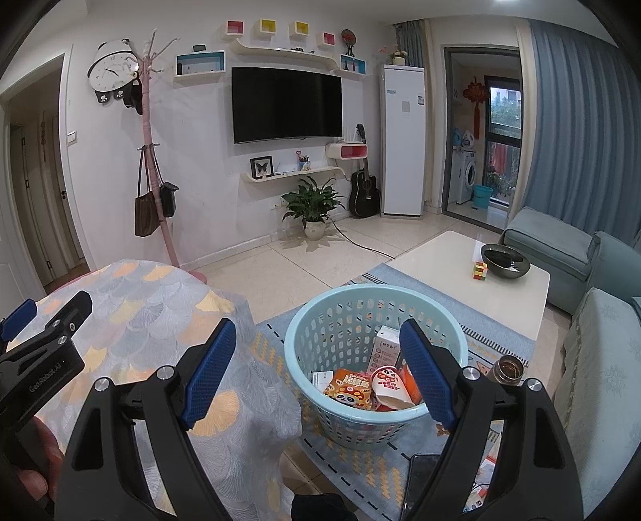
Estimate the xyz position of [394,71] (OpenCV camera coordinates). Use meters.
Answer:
(0.780, -1.972, 1.929)

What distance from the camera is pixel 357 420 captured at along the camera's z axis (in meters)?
0.22

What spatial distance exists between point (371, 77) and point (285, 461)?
316.4 cm

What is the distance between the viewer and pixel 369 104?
7.656ft

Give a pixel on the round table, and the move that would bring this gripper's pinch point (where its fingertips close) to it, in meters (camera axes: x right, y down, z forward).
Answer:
(152, 305), offset (-0.226, 0.023, 0.145)

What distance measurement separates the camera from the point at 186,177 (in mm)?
1540

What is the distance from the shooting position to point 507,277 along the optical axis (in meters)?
0.83

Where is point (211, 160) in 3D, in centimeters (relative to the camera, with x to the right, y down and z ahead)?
(-80.9, -74.6, 160.8)

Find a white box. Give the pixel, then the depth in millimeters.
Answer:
(387,348), 426 millimeters

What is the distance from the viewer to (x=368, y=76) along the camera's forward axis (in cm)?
215.9

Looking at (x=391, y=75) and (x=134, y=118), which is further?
(x=391, y=75)

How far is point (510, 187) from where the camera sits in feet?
10.00

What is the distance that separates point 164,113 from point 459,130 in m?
4.08

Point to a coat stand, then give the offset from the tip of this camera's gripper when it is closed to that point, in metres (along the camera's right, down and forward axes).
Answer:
[151,159], offset (-1.022, -0.650, 1.017)

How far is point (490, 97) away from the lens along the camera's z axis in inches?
105.66

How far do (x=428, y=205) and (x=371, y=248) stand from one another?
4.571ft

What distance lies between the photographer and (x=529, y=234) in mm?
1182

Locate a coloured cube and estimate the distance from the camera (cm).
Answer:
[479,270], 86.8 cm

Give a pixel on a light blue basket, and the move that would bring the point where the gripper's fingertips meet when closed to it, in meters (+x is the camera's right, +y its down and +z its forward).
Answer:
(341, 320), offset (0.039, 0.075, 0.326)

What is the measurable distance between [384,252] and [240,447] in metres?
1.92

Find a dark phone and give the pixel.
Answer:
[420,473]

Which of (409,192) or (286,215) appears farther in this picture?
(409,192)

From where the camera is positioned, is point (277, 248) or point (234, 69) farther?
point (277, 248)
